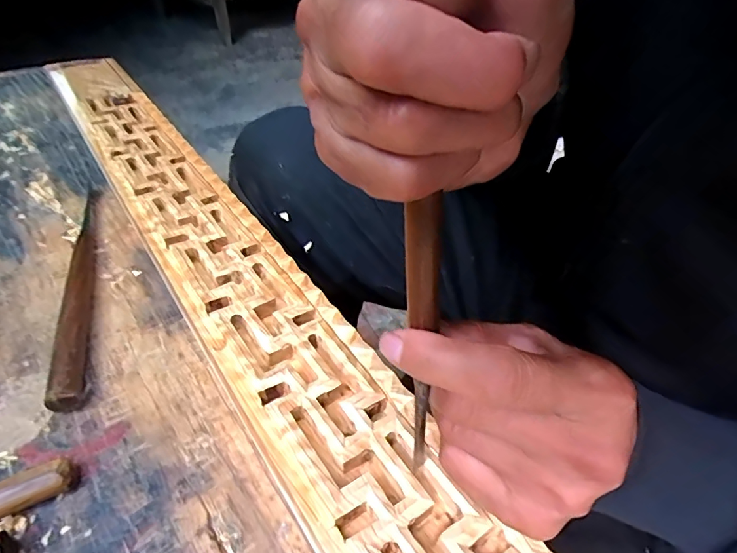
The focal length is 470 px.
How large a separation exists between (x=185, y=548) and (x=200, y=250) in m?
0.196

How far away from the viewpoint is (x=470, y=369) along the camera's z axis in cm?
16.9

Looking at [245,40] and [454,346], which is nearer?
[454,346]

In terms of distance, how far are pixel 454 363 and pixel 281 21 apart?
112.10 inches

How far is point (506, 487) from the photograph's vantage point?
0.646 ft

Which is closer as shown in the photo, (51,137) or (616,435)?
(616,435)

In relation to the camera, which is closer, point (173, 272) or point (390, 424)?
point (390, 424)

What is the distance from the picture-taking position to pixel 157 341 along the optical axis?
318 mm

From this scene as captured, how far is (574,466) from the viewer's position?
0.590ft

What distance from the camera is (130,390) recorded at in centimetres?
29.1

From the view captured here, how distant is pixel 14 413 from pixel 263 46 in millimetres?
2426

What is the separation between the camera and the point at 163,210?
403 millimetres

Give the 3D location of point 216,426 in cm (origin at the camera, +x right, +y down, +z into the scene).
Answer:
(-8.9, 8.8, 27.4)

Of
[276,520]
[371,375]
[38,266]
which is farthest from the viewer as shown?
[38,266]

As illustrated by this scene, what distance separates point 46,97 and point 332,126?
64.0 centimetres

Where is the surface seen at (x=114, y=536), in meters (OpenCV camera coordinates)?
(-0.124, 0.127, 0.230)

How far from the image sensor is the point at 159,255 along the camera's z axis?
34.7 centimetres

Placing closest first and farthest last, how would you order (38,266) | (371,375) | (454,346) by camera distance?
(454,346) < (371,375) < (38,266)

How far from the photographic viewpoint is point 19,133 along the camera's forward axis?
534mm

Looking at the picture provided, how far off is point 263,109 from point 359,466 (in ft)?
6.026

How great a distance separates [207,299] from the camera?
1.017 feet

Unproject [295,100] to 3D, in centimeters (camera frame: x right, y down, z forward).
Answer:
(-29.7, -71.2, 189.9)

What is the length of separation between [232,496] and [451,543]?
114 mm
